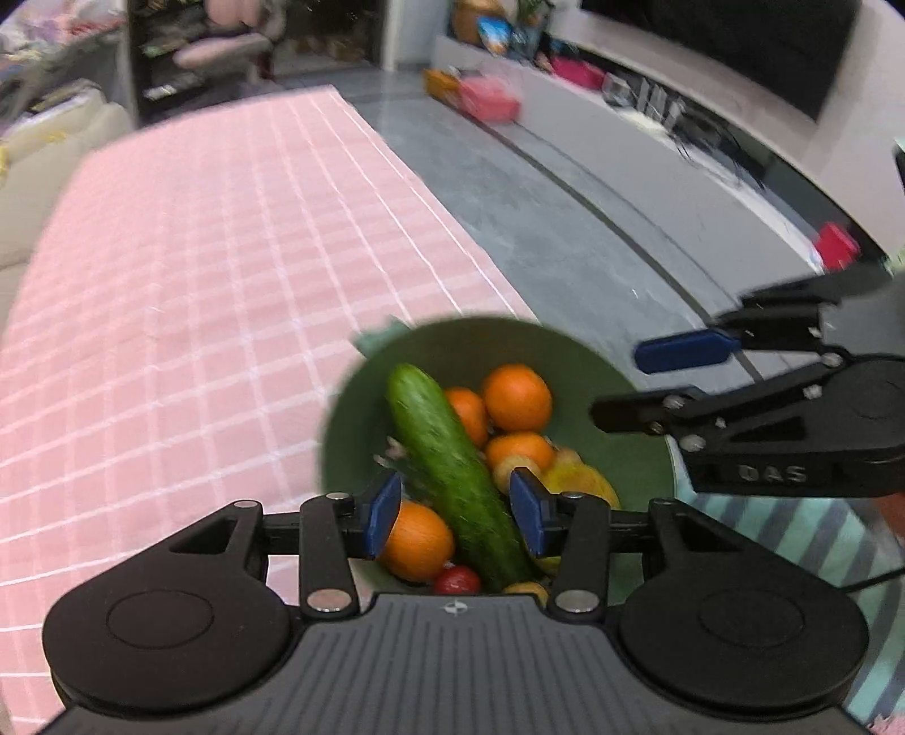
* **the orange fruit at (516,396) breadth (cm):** 4.4
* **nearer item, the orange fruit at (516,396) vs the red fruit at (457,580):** red fruit
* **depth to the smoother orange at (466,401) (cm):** 26.8
